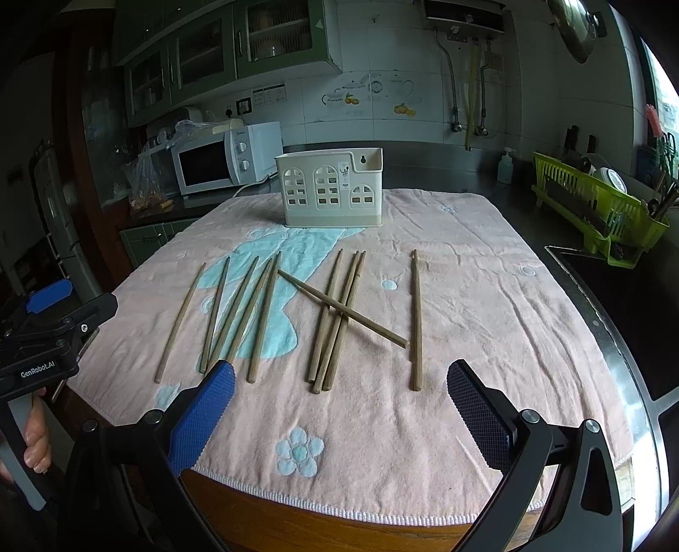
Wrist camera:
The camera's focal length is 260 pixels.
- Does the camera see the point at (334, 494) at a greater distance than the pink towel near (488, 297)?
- no
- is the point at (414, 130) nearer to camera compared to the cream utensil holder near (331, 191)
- no
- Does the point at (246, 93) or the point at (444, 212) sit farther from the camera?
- the point at (246, 93)
